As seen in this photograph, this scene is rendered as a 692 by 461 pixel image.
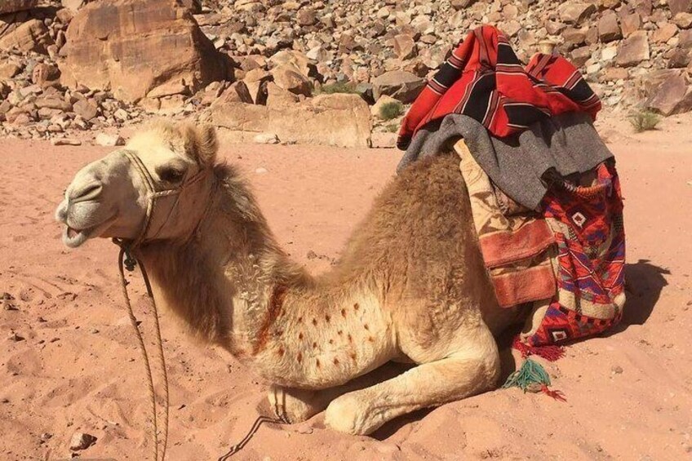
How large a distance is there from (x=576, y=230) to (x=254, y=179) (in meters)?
7.04

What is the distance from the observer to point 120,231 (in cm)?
246

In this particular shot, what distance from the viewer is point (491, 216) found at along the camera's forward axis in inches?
127

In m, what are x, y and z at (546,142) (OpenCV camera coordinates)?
(1.04, -0.46, 3.53)

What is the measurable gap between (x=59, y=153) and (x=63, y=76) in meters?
9.52

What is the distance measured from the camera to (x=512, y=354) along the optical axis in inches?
138

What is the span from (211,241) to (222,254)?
68mm

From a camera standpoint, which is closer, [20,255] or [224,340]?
[224,340]

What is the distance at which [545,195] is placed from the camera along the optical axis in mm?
3395

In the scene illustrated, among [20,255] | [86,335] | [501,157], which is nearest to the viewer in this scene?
[501,157]

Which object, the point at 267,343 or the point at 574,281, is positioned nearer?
the point at 267,343

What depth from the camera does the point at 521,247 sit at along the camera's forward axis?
327 cm

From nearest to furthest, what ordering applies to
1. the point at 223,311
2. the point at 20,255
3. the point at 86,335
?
the point at 223,311 < the point at 86,335 < the point at 20,255

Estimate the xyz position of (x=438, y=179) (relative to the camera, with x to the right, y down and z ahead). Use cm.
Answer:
(44, -24, 322)

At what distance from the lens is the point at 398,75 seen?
21375 mm

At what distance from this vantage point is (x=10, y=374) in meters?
3.76

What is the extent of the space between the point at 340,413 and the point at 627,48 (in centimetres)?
2101

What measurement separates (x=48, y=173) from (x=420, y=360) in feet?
29.9

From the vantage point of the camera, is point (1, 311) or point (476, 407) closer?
point (476, 407)

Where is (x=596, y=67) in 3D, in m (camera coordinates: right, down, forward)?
(7.83, -5.10, 21.16)

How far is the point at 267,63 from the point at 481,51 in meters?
22.3

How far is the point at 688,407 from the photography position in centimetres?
308

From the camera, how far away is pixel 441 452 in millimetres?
2834
